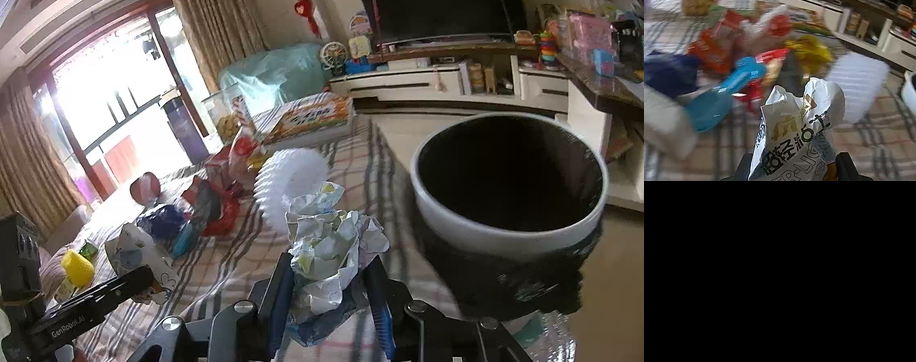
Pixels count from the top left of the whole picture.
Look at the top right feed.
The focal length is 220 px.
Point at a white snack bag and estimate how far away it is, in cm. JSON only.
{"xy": [799, 147], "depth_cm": 9.9}
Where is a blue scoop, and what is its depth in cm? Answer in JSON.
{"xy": [722, 94], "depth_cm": 19.9}
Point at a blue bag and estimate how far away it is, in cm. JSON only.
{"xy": [659, 72], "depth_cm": 16.3}
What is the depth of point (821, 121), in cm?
10.2
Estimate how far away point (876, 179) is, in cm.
18.3
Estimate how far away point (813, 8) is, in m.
1.651
